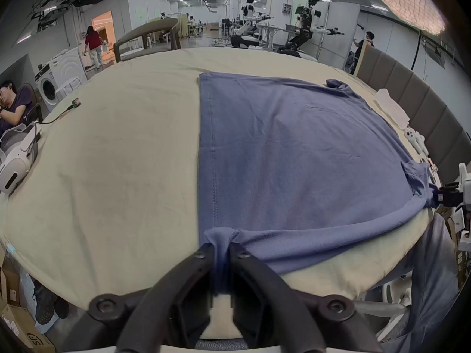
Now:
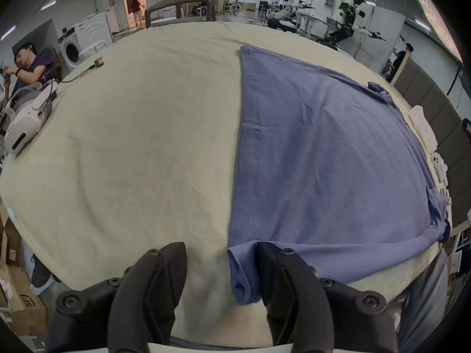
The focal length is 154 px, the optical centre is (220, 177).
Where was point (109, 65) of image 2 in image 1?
[85, 105]
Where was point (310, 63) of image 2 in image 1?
[266, 76]
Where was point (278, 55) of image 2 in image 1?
[234, 76]
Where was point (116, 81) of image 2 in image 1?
[93, 120]
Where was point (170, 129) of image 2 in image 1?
[143, 160]
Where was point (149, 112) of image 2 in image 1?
[125, 148]
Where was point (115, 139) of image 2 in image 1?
[99, 173]
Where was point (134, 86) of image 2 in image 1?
[110, 125]
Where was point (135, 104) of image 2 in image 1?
[112, 141]
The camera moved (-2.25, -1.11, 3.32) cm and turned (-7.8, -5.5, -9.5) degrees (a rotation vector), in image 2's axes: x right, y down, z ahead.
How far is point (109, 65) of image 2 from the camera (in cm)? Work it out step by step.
In image 1: (85, 105)
Lens distortion: too large to triangulate
Depth by eye ≈ 28.4 cm
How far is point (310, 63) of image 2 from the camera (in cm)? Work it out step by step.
In image 1: (266, 76)
Lens distortion: too large to triangulate
Depth by eye ≈ 29.8 cm
